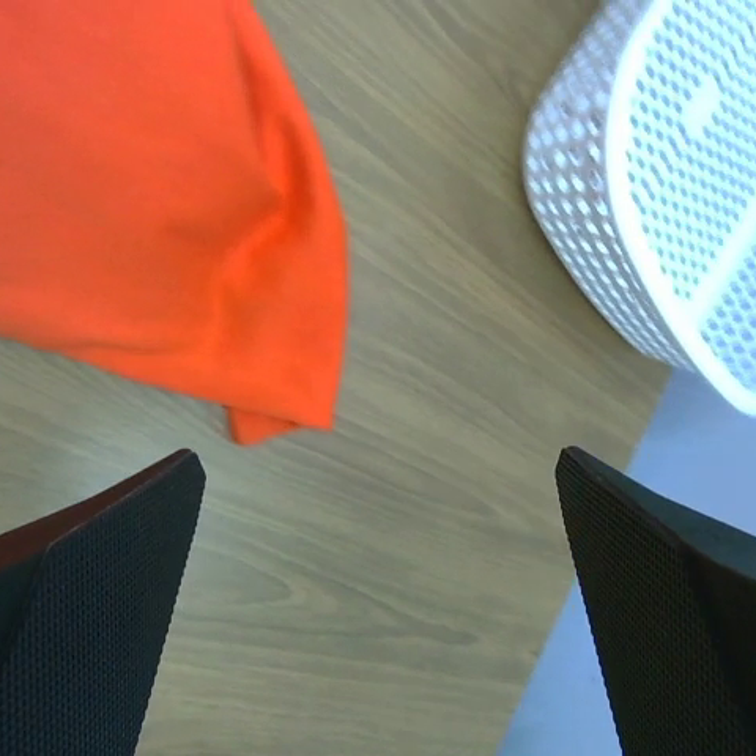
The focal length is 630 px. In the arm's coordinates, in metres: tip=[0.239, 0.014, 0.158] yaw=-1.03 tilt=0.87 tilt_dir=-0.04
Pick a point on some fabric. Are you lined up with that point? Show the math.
Fabric: at (114, 196)
Where the gripper would land if it went straight down: (207, 378)
Gap right in the image ~ -0.030 m
Gap up in the image ~ 0.075 m
Image right, in the arm's axes = (cos(yaw), sin(yaw)) = (cos(-1.03), sin(-1.03)) = (0.515, -0.857)
Image up, in the arm's axes = (-sin(yaw), cos(yaw)) = (0.857, 0.515)
Move = gap right * image right + gap up * image up = -0.030 * (0.515, -0.857) + 0.075 * (0.857, 0.515) = (0.049, 0.064) m
New position = tip + move = (0.239, 0.014) + (0.049, 0.064) = (0.288, 0.078) m
Length of the move = sqrt(0.049**2 + 0.064**2) = 0.081 m
Lined up (within 0.02 m)? 0.081 >= 0.02, so no
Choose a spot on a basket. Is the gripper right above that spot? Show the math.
Basket: at (712, 142)
Where the gripper would land if it went straight down: (207, 378)
Gap right in the image ~ 0.350 m
Gap up in the image ~ 0.127 m
Image right, in the arm's axes = (cos(yaw), sin(yaw)) = (cos(-1.03), sin(-1.03)) = (0.515, -0.857)
Image up, in the arm's axes = (-sin(yaw), cos(yaw)) = (0.857, 0.515)
Move = gap right * image right + gap up * image up = 0.350 * (0.515, -0.857) + 0.127 * (0.857, 0.515) = (0.289, -0.235) m
New position = tip + move = (0.239, 0.014) + (0.289, -0.235) = (0.528, -0.221) m
Length of the move = sqrt(0.289**2 + (-0.235)**2) = 0.372 m
Lined up (within 0.02 m)? 0.372 >= 0.02, so no
